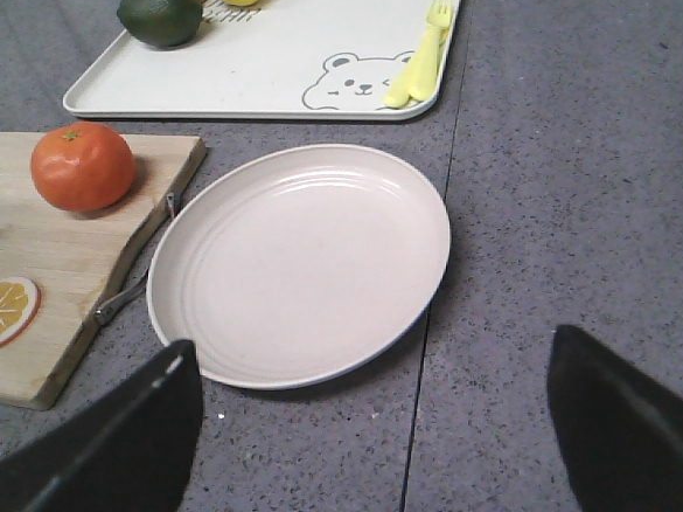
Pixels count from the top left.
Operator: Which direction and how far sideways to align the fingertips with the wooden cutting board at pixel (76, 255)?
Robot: It's 0.216 m to the left.
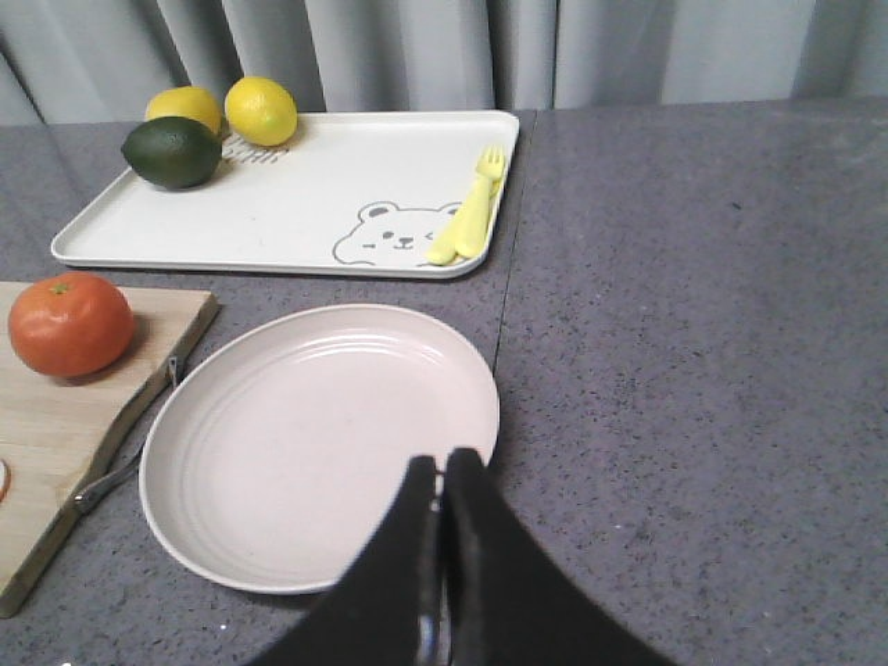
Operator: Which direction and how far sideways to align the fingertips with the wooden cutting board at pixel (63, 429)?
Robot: It's 0.231 m to the left.
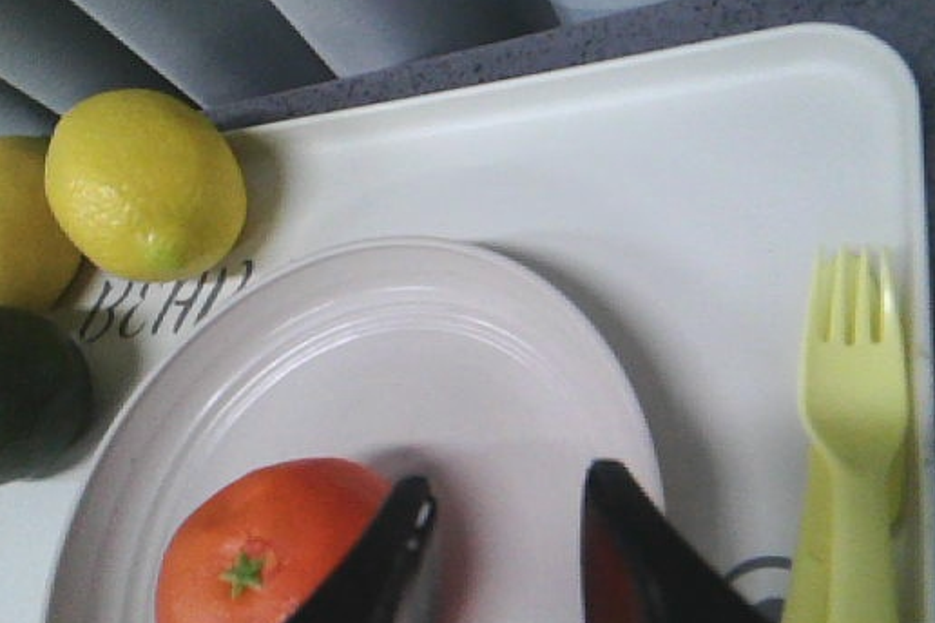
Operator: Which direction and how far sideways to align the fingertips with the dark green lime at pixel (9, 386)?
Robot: It's 0.167 m to the left.
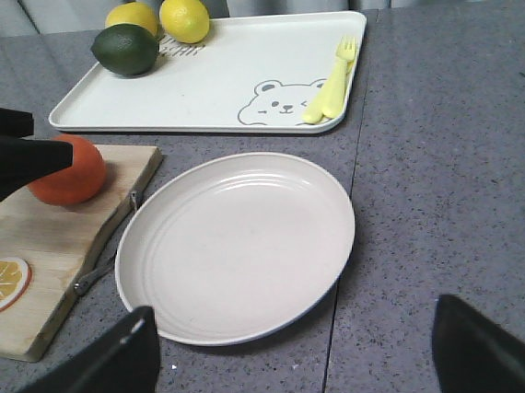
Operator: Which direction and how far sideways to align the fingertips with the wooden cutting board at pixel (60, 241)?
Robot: It's 0.215 m to the left.
